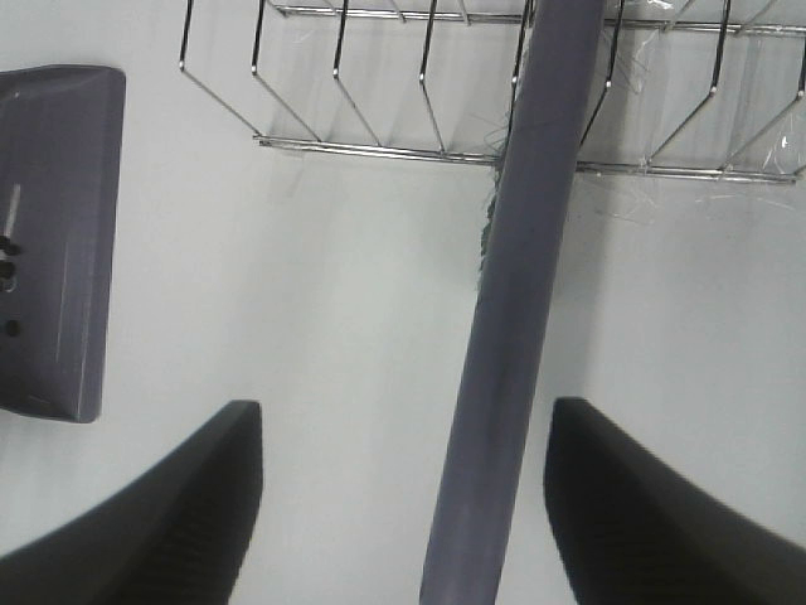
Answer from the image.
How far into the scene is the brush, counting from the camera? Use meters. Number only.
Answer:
0.234
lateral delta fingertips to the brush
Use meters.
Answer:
0.047 to the right
